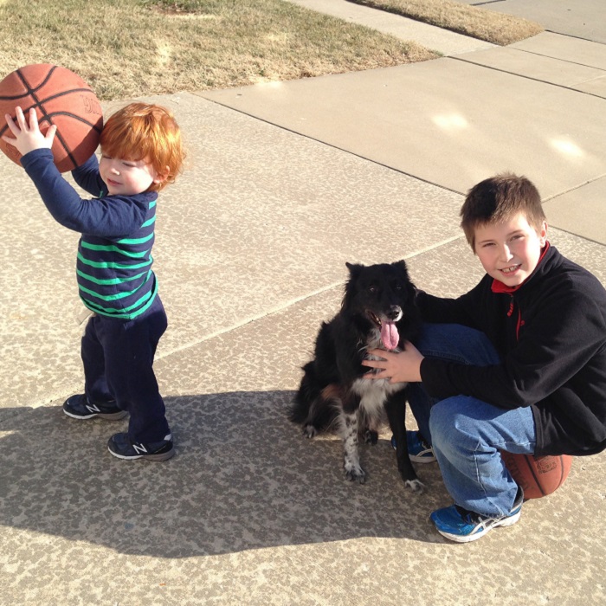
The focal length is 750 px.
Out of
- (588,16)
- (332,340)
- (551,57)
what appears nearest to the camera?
(332,340)

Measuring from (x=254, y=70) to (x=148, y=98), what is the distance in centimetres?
156

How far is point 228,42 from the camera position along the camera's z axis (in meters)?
9.15

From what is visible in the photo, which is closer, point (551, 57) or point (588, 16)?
point (551, 57)

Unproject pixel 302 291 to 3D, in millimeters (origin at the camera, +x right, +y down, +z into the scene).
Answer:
(-3, -72, 4645)

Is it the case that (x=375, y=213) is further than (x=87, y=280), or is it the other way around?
(x=375, y=213)

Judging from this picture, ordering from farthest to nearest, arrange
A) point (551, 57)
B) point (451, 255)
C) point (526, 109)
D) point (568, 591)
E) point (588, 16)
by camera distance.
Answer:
1. point (588, 16)
2. point (551, 57)
3. point (526, 109)
4. point (451, 255)
5. point (568, 591)

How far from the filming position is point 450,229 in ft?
18.4

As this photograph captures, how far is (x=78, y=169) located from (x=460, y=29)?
9.74 m

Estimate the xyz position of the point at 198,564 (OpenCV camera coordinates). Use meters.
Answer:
(-0.38, 0.94, 2.72)

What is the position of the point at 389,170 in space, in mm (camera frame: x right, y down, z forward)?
(744, -1140, 6512)

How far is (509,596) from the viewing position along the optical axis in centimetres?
272

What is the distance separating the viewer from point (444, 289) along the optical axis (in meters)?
4.80

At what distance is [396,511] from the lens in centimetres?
311

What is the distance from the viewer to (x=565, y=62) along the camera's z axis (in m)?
10.6

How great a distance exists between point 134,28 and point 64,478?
737 cm

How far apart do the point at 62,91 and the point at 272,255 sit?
232cm

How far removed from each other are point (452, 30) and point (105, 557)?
10578mm

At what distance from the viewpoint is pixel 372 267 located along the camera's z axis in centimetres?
323

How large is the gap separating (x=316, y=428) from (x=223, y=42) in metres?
6.84

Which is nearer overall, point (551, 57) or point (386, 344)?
point (386, 344)

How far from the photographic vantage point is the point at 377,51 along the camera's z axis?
9695 millimetres

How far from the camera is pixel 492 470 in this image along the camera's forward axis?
2834mm
